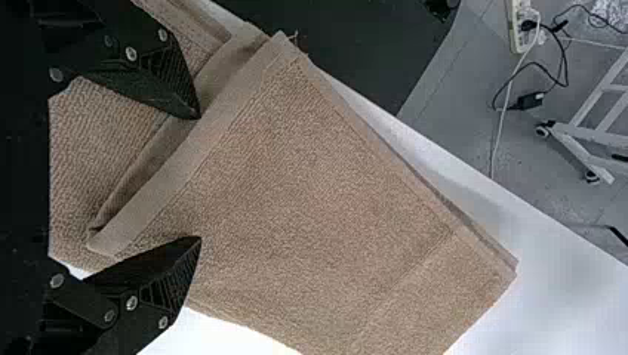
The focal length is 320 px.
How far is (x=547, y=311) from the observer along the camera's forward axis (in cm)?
36.5

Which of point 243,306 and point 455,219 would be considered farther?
point 455,219

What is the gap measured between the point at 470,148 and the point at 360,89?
750 mm

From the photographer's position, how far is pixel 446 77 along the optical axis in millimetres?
1126

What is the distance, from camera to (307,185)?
0.710ft

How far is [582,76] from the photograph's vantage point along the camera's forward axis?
1284 millimetres

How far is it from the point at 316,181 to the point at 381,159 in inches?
1.92

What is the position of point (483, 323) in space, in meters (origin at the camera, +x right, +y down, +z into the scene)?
(0.176, 0.157, 0.340)

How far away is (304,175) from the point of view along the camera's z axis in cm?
21.4

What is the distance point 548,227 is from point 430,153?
0.174 meters

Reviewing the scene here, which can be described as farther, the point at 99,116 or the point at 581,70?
the point at 581,70

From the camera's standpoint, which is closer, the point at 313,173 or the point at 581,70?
the point at 313,173

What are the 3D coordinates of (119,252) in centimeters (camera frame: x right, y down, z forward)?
(-11.7, 4.5, 18.7)

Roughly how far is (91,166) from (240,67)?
0.099 meters

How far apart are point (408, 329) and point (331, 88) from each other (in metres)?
0.223

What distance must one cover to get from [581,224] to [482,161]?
0.789 m

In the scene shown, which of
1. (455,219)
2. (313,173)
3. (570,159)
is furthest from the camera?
(570,159)

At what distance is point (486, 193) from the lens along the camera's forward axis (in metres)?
0.280

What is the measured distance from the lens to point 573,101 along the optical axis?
131.7cm

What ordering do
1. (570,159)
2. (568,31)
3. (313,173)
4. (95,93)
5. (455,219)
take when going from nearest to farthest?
(95,93) → (313,173) → (455,219) → (568,31) → (570,159)

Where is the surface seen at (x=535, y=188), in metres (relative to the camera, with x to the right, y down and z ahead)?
(0.972, 0.056, 1.432)

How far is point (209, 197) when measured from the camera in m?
0.196

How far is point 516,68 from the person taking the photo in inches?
46.63
